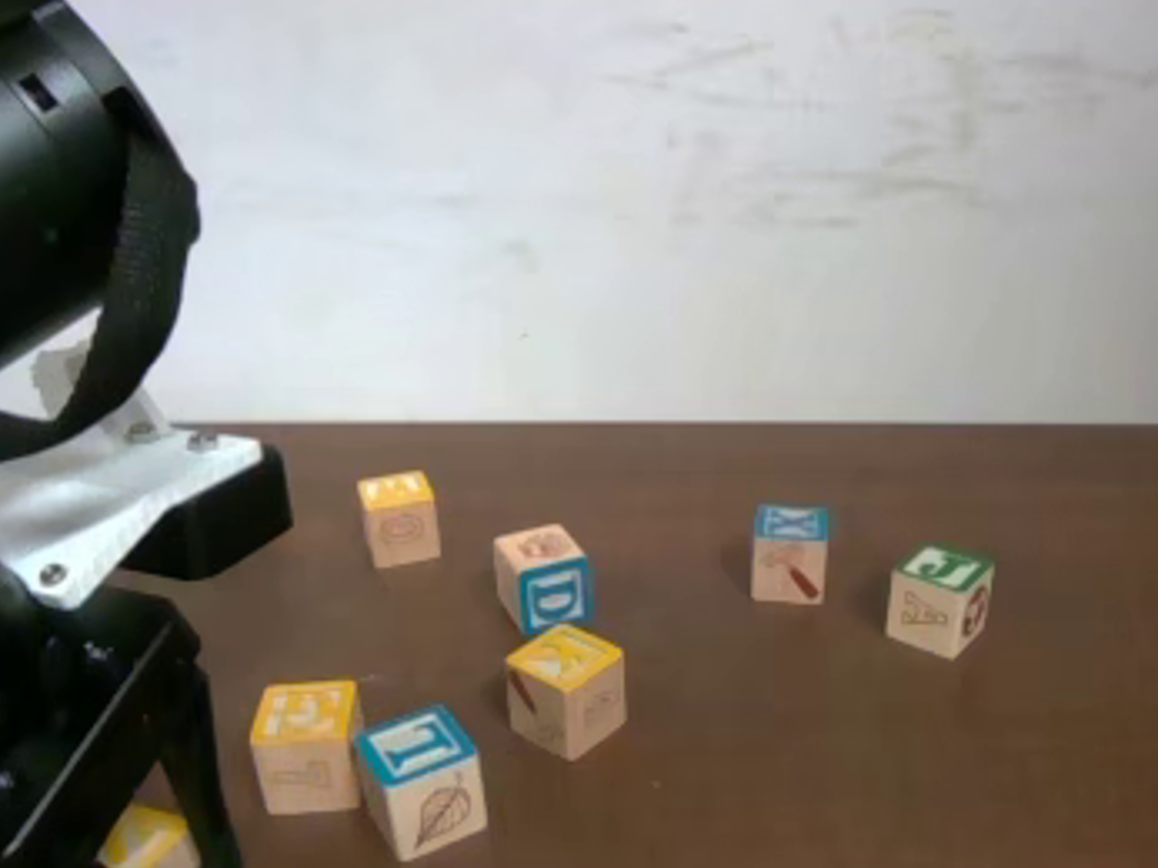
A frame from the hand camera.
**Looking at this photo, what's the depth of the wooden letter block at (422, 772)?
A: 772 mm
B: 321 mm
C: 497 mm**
B

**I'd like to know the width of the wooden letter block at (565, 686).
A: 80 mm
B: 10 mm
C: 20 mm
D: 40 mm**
D

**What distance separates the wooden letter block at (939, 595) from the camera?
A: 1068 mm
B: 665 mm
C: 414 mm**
C

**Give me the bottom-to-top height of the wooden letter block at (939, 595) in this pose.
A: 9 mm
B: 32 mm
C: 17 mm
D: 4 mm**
B

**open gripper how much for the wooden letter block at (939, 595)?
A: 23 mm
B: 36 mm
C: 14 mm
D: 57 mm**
B

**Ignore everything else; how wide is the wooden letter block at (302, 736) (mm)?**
30 mm

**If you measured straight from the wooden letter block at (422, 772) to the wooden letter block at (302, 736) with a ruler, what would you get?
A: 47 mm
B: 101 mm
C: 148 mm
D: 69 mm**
A

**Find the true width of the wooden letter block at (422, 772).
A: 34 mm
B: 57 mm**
A

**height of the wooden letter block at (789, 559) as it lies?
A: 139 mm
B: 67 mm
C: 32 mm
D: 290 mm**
C

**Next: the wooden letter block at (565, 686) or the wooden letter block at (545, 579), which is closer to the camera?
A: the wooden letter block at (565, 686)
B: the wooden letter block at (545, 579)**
A

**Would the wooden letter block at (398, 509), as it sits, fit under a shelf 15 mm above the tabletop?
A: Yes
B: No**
B

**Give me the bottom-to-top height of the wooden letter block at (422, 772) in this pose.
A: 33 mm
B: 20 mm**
A

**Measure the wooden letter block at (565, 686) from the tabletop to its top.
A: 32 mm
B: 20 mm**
A

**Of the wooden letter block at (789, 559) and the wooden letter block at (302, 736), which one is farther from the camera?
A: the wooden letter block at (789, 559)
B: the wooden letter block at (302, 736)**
A

